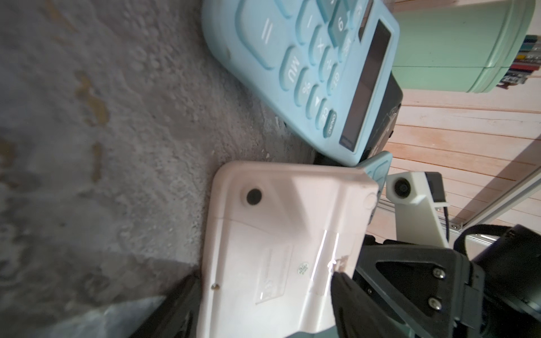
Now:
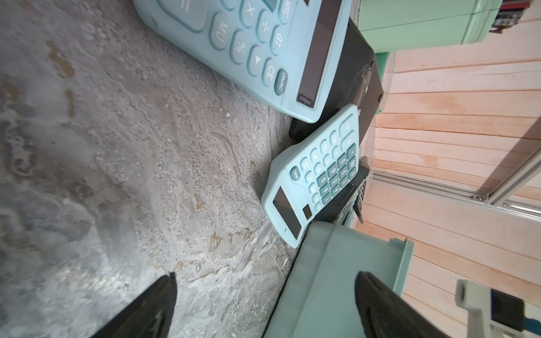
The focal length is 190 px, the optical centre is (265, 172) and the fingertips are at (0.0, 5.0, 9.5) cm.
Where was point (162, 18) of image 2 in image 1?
[237, 51]
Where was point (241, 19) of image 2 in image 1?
[310, 56]
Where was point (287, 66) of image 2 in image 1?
[337, 107]
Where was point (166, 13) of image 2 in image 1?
[244, 45]
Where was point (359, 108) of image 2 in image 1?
[378, 146]
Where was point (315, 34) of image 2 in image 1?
[363, 73]
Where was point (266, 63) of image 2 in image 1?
[322, 104]
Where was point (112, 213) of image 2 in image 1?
[130, 304]
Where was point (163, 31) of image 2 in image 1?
[234, 66]
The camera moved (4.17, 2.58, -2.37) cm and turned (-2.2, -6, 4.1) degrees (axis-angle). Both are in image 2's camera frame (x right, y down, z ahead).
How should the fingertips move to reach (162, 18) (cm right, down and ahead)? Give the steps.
Match in image 1: (237, 51)
Lens distortion: small
Without the rotation = (237, 51) rotated by (2.2, 6, -4.1) degrees = (248, 44)
Disparity in x = 248 − 162 = 86 px
Pixels from centre = 248 − 265 = -17 px
Depth = (focal length × move right − pixels from centre × move ahead) ÷ disparity = (190 × 4.17 − (-17) × (-2.37)) ÷ 86 = (792.3 − 40.29) ÷ 86 = 752.01 ÷ 86 = 8.7 cm
Right of the camera ≈ -4.8 cm
Down from the camera ≈ -6.7 cm
From the fingertips = (right, down, depth) − fingertips = (-4.8, -6.7, 8.7) − (0.0, 5.0, 9.5) = (-4.8, -11.7, -0.8) cm
Is that point where the fingertips would close? no
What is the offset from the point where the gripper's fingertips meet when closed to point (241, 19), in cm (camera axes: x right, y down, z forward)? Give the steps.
Match in image 1: (310, 56)
Lens distortion: small
Without the rotation = (310, 56) rotated by (2.2, 6, -4.1) degrees = (324, 38)
Disparity in x = 324 − 241 = 83 px
Pixels from centre = 324 − 265 = 59 px
Depth = (focal length × move right − pixels from centre × move ahead) ÷ disparity = (190 × 4.17 − 59 × (-2.37)) ÷ 83 = (792.3 − (-139.83)) ÷ 83 = 932.13 ÷ 83 = 11.2 cm
Right of the camera ≈ -1.4 cm
Down from the camera ≈ -8.5 cm
From the fingertips = (right, down, depth) − fingertips = (-1.4, -8.5, 11.2) − (0.0, 5.0, 9.5) = (-1.4, -13.5, 1.7) cm
Is that point where the fingertips would close? no
